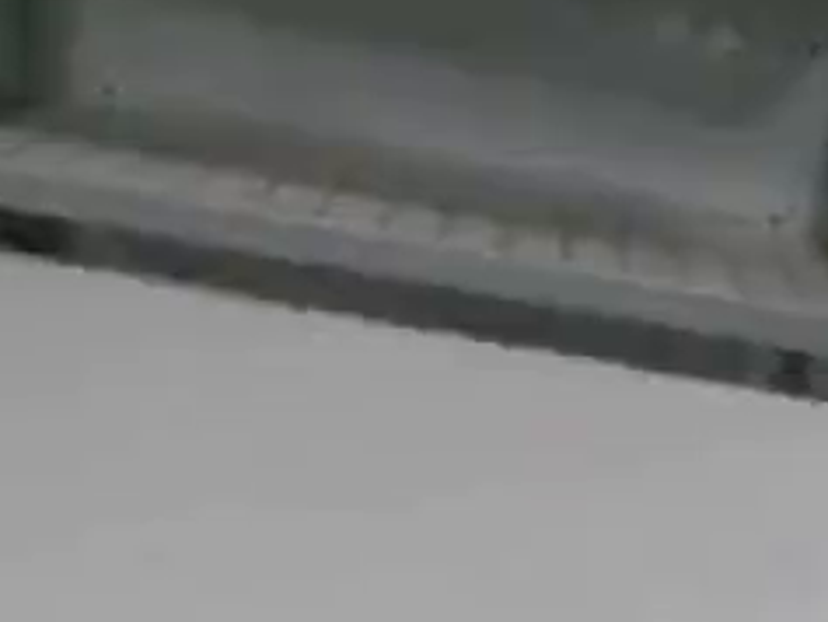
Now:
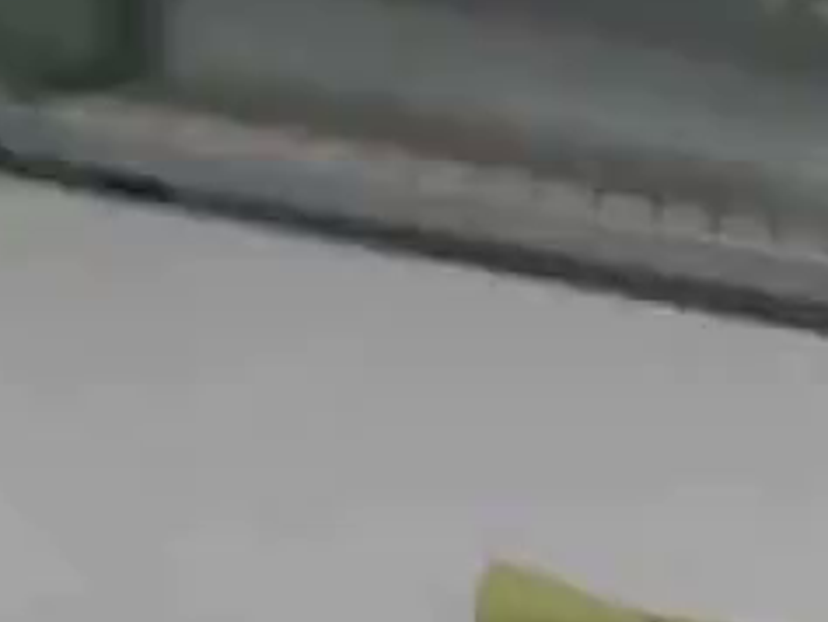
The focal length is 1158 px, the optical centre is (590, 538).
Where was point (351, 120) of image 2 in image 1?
[257, 153]
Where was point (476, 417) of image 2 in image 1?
[403, 485]
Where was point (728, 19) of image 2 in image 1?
[632, 55]
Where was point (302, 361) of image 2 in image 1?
[226, 429]
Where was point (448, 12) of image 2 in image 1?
[355, 44]
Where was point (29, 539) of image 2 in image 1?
out of view
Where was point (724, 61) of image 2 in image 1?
[630, 96]
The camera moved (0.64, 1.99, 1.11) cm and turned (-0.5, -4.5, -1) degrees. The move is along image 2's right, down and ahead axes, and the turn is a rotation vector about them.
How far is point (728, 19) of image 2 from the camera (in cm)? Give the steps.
Match in image 1: (632, 55)
Lens distortion: small
Without the rotation = (632, 55) rotated by (0.5, 4.5, 1) degrees = (732, 42)
Disparity in y = 42 - 19 = 23 px
Pixels from centre = 42 - 538 = -496 px
Depth = (focal length * move down - pixels from centre * move ahead) / disparity = (1158 * 1.99 - (-496) * 1.11) / 23 = (2304.42 - (-550.56)) / 23 = 2854.98 / 23 = 124.1 cm
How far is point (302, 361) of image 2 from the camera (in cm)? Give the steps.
Match in image 1: (226, 429)
Lens distortion: small
Without the rotation = (226, 429) rotated by (0.5, 4.5, 1) degrees = (325, 416)
Disparity in y = 416 - 361 = 55 px
Pixels from centre = 416 - 538 = -122 px
Depth = (focal length * move down - pixels from centre * move ahead) / disparity = (1158 * 1.99 - (-122) * 1.11) / 55 = (2304.42 - (-135.42)) / 55 = 2439.84 / 55 = 44.4 cm
